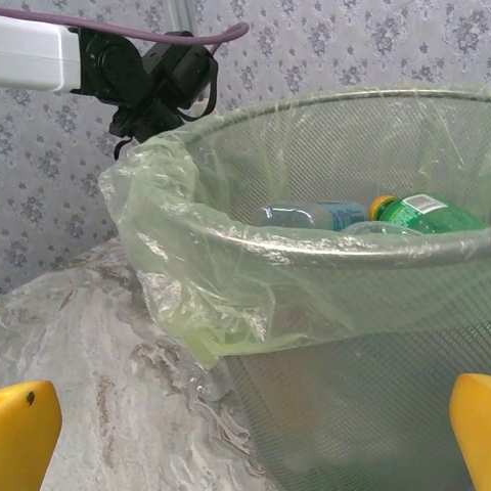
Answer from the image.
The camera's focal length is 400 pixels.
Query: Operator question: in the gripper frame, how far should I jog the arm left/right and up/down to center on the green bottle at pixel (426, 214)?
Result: You'd move 0.114 m right and 0.020 m down.
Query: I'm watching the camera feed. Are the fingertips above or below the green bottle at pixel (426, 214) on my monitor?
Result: The fingertips appear below the green bottle at pixel (426, 214) in the frame.
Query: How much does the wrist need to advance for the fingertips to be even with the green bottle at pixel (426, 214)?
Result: 0.174 m more.
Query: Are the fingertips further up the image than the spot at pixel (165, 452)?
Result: Yes.
